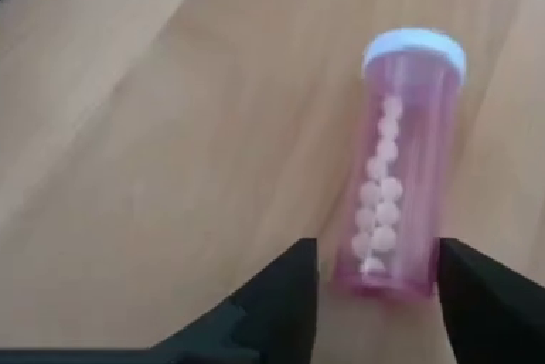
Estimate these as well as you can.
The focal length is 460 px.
To put the slim pink bottle at (412, 68) dead centre, is aiming the camera a bit more to the left the correct fix?
Answer:
no
With x growing to the right, is centre_x minus the slim pink bottle at (412, 68)'s x less than zero?
Answer:
yes
